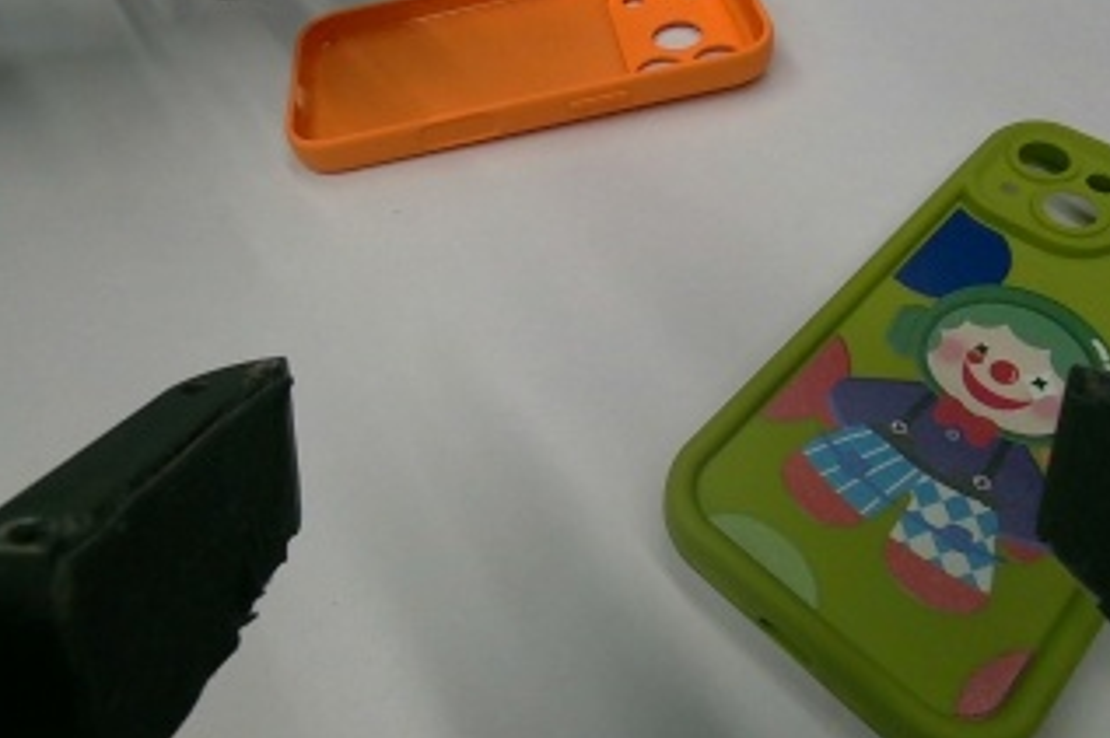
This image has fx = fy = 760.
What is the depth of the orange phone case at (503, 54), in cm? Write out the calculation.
True span ~ 15.7 cm
Opposite edges: (288, 101), (760, 0)
Apparent span = sqrt((760 - 288)**2 + (101 - 0)**2) = 483 px
Depth = focal length * true span / apparent span = 760 * 15.7 / 483 = 24.7 cm
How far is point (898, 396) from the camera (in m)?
0.158
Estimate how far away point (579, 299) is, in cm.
19.5
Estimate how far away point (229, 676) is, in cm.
15.0
